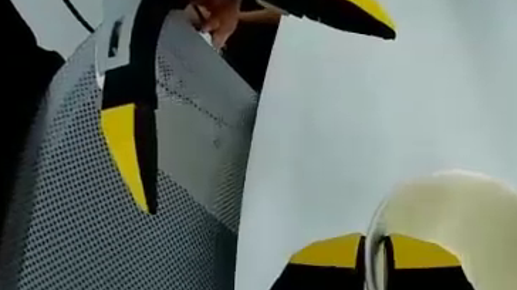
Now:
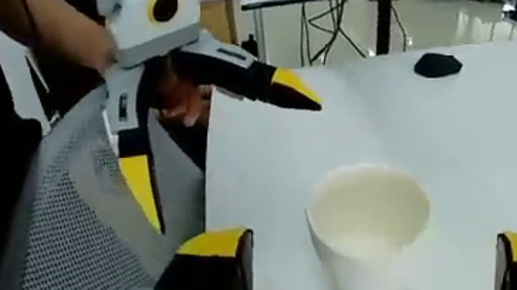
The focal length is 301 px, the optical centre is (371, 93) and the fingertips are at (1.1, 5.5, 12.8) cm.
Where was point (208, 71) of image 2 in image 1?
out of view
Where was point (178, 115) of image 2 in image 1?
[211, 33]
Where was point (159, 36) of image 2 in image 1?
out of view
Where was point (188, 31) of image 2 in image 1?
out of view
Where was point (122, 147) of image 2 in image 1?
[107, 92]
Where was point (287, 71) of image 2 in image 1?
out of view
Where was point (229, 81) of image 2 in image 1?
out of view
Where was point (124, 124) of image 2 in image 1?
[113, 61]
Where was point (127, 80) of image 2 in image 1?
[126, 0]
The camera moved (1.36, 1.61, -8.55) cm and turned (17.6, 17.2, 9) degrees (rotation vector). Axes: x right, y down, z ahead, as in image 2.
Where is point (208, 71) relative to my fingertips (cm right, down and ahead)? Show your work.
In image 1: out of view, so can't triangulate
Estimated depth ≈ 23.1 cm
Right of the camera ≈ -14.0 cm
Down from the camera ≈ -1.9 cm
Offset = (right, down, depth) − fingertips = (-14.0, -1.9, 23.1) − (1.1, 5.5, 12.8) = (-15.1, -7.4, 10.3) cm
Would the fingertips close on that exact spot? no
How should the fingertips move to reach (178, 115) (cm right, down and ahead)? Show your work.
In image 1: (211, 33)
Lens distortion: too large to triangulate
Estimated depth ≈ 25.4 cm
Right of the camera ≈ -19.2 cm
Down from the camera ≈ 2.2 cm
Offset = (right, down, depth) − fingertips = (-19.2, 2.2, 25.4) − (1.1, 5.5, 12.8) = (-20.3, -3.3, 12.6) cm
Would the fingertips close on that exact spot? no
